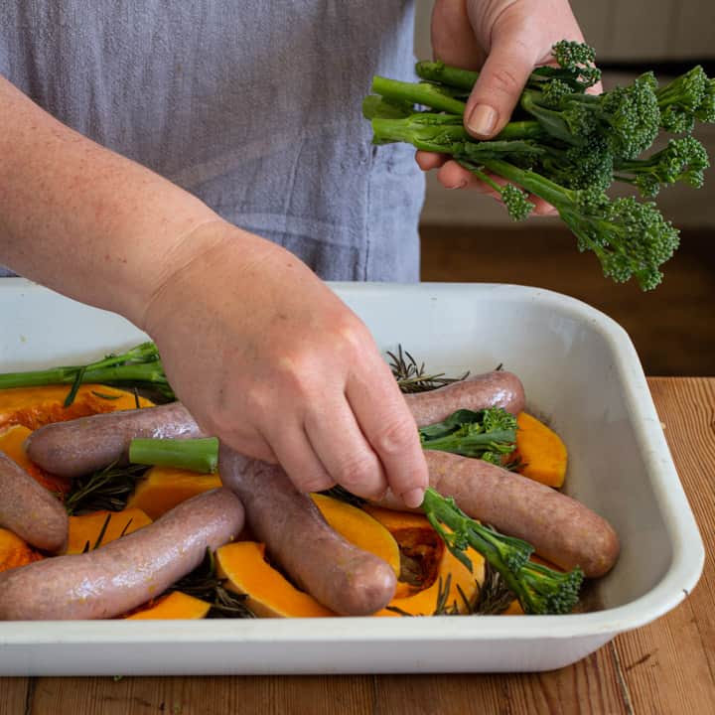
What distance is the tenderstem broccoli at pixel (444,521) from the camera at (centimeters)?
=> About 67.7 cm.
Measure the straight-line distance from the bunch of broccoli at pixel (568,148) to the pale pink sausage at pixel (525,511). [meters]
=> About 0.179 m.
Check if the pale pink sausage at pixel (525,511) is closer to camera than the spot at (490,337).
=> Yes.
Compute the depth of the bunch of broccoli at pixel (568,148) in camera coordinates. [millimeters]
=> About 748 mm.
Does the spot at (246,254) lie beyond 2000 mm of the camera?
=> No.
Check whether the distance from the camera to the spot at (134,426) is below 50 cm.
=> No.
